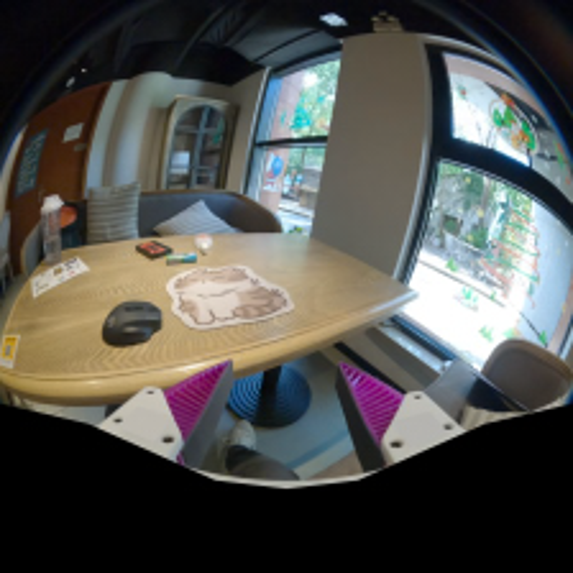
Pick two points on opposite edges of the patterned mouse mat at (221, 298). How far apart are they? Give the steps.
Physical span ~ 25.0 cm
Opposite edges: (172, 298), (290, 298)
Apparent span = 290 - 172 = 118 px
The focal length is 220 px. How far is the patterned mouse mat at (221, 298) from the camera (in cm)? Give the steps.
Depth = focal length * physical span / apparent span = 220 * 25.0 / 118 = 46.6 cm
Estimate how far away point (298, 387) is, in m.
1.162
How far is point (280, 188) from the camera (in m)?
2.031
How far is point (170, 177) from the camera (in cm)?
203.0
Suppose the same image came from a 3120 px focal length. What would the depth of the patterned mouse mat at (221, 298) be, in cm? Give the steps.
Depth = focal length * physical span / apparent span = 3120 * 25.0 / 118 = 661.0 cm
